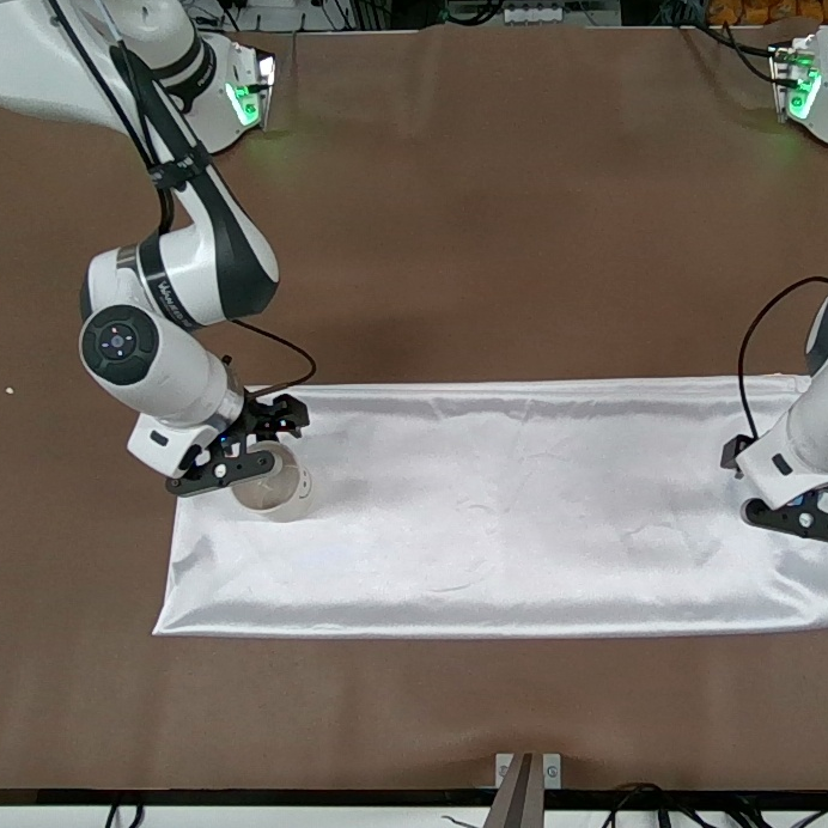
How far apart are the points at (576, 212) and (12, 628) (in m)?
0.97
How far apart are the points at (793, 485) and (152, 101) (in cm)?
66.0
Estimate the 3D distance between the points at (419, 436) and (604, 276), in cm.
36.3
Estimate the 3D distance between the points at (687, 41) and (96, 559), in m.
1.21
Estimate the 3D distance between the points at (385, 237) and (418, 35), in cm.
39.2
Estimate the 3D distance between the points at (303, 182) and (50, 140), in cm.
43.1
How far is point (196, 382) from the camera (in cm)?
73.3
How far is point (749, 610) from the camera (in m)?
1.00
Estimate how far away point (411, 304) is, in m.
1.18
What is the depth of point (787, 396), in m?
1.08
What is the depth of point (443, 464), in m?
1.09
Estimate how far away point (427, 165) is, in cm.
125.5
